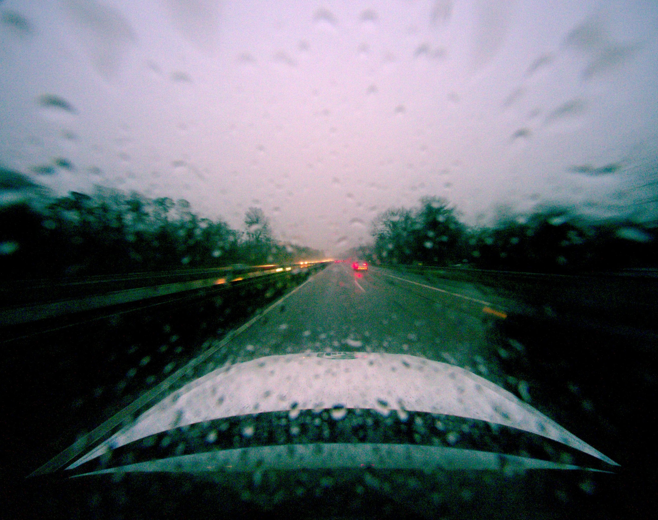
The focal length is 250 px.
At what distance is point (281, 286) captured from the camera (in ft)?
44.6

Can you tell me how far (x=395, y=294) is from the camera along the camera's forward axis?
35.9ft

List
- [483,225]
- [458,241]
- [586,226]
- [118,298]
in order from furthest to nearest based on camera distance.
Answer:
[458,241]
[483,225]
[586,226]
[118,298]

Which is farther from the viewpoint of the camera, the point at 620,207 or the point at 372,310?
the point at 620,207

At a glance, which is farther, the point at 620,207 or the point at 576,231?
the point at 576,231

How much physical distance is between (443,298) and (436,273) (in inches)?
646

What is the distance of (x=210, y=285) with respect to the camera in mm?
6639

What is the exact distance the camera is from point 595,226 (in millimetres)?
17900

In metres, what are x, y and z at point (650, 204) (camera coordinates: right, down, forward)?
(17.79, -3.01, 13.82)

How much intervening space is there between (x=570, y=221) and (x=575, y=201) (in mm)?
1767

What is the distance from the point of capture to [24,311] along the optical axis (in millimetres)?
3012

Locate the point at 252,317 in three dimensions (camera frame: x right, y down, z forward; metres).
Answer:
(-2.15, 1.55, 6.52)

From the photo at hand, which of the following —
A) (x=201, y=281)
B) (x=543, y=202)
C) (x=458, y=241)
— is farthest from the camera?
(x=458, y=241)

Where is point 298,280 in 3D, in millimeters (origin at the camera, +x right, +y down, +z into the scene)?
(-2714, 1637, 18992)

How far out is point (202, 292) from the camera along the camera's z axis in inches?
243

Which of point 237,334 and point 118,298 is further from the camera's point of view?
point 237,334

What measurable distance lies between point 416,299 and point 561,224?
57.9ft

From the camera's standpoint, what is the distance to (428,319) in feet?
20.5

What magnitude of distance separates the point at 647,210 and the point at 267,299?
767 inches

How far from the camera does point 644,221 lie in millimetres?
13589

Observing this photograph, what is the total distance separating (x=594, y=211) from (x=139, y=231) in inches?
3020

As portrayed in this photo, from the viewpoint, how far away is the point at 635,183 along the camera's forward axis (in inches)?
513

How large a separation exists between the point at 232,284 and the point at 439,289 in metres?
9.71
